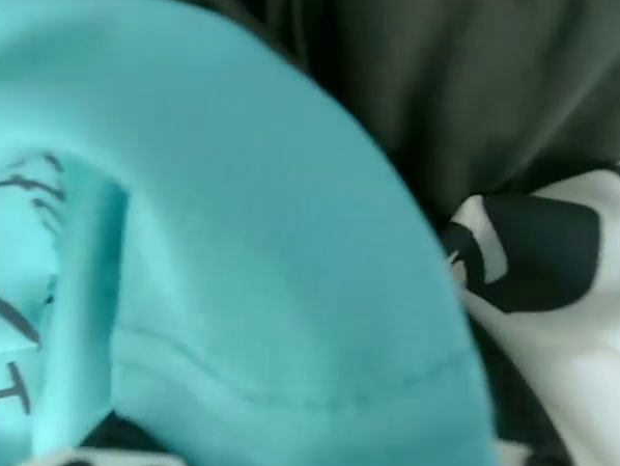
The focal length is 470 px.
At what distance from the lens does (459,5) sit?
12.0 cm

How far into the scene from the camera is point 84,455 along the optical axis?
0.083 meters

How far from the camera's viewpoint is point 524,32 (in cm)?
12.2

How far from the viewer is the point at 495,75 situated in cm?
12.5
